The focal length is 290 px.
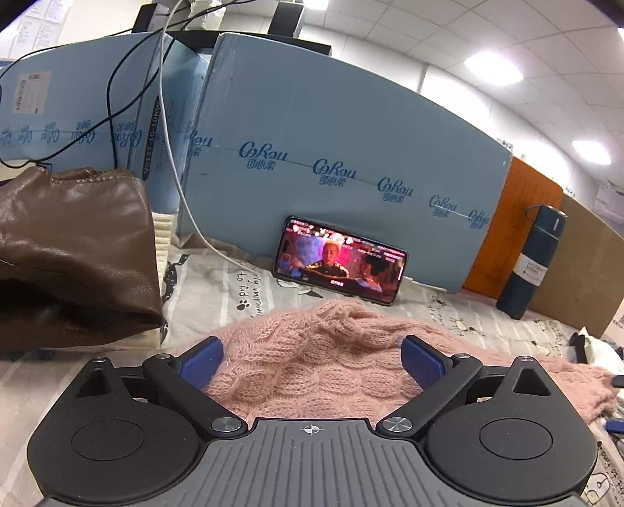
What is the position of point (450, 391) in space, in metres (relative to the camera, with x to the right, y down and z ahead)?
(0.040, 0.036, 0.073)

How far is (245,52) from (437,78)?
4.23 m

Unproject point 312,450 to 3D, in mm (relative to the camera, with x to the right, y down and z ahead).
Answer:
(0, 38, 53)

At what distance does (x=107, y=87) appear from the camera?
0.23 meters

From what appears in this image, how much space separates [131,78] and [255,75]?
15.5 cm

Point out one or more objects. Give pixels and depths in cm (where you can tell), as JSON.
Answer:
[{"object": "big blue carton", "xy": [343, 155], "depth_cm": 32.7}, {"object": "white cable", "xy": [172, 163]}, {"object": "pink knitted sweater", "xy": [312, 362]}, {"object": "grey bedsheet", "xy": [218, 288], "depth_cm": 26.6}, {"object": "brown leather garment", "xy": [74, 254], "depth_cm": 12.7}, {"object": "dark teal bottle", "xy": [534, 261], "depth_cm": 41.7}]

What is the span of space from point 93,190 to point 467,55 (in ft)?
12.71

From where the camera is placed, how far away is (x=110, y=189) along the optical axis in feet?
0.72

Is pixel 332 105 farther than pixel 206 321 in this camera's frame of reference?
Yes

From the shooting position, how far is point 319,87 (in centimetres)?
28.3

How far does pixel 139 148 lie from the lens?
292mm

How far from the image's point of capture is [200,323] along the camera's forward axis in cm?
21.9

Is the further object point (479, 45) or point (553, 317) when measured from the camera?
point (479, 45)

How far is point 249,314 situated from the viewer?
0.813 feet

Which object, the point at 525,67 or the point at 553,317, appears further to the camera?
the point at 525,67

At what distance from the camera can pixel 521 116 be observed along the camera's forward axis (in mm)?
3262

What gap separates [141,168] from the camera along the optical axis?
31.6 centimetres

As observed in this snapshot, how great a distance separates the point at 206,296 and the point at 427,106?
34.7 centimetres
